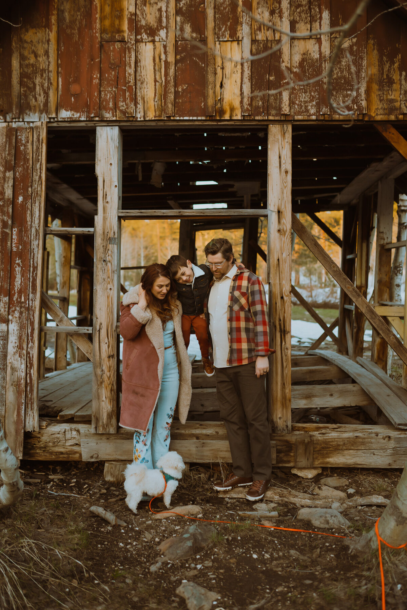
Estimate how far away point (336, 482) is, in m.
4.383
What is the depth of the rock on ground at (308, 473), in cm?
449.6
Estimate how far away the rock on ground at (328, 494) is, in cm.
413.7
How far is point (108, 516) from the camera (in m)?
3.631
